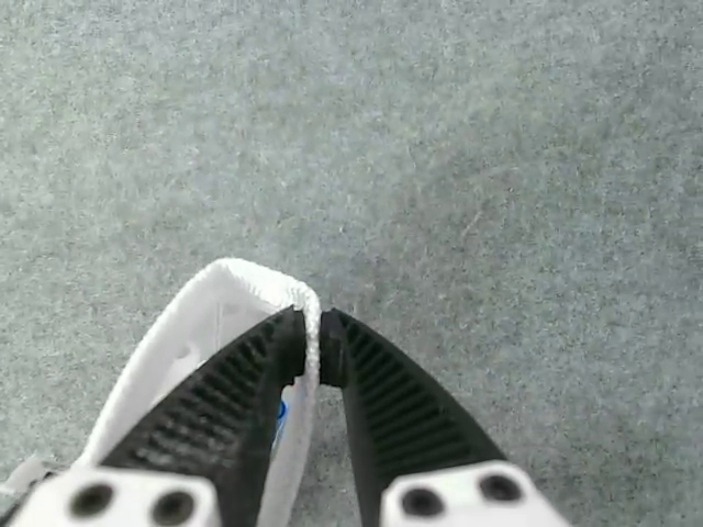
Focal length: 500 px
Check: the spot at pixel (101, 478) nearer than 5 inches to camera? Answer yes or no.
Answer: Yes.
Check: the spot at pixel (555, 437) nearer than 6 inches to camera? Answer yes or no.
Answer: No.
Check: the spot at pixel (124, 79) nearer than 4.9 inches to camera? Answer yes or no.
Answer: No.
